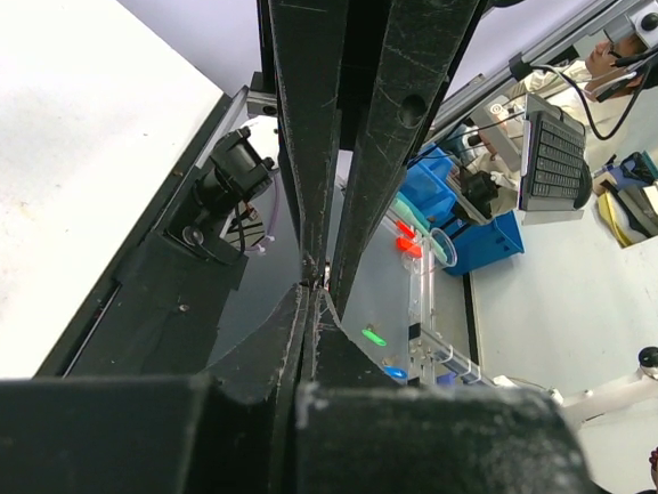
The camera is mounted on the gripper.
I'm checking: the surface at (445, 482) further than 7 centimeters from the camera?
No.
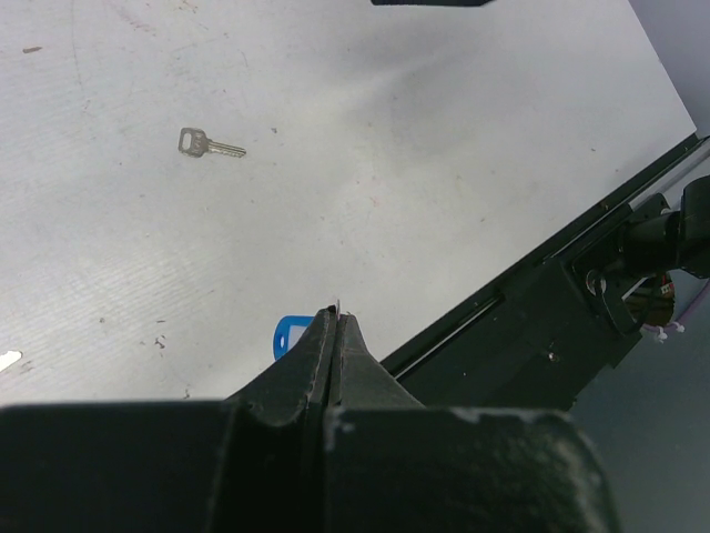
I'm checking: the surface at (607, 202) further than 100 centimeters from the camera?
No.
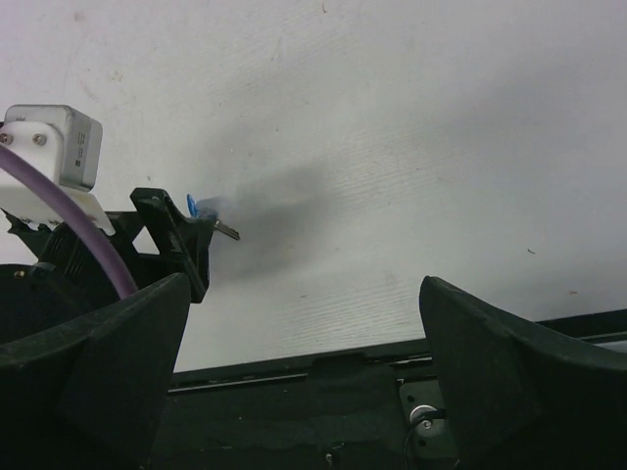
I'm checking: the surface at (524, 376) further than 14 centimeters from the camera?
No.
